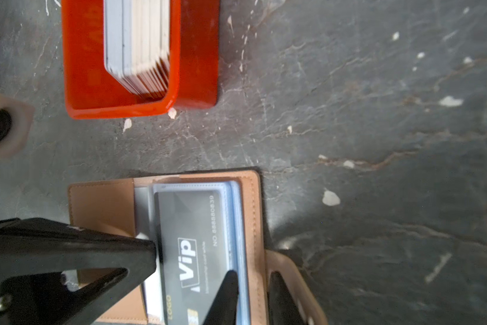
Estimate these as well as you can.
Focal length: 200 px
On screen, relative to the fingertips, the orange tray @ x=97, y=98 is higher.
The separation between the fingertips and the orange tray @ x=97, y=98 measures 14 centimeters.
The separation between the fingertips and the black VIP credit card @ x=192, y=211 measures 5 centimeters.
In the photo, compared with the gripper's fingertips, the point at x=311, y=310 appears lower.
